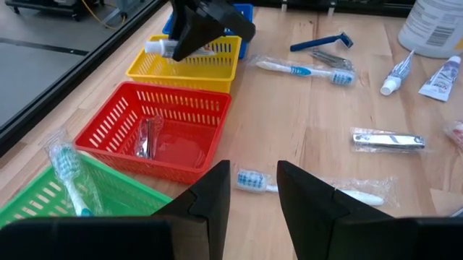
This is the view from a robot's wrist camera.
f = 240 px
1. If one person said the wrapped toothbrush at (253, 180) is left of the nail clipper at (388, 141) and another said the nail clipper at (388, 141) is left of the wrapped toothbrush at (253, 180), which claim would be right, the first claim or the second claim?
the first claim
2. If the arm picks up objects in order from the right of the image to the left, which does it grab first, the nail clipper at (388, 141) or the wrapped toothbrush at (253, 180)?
the nail clipper
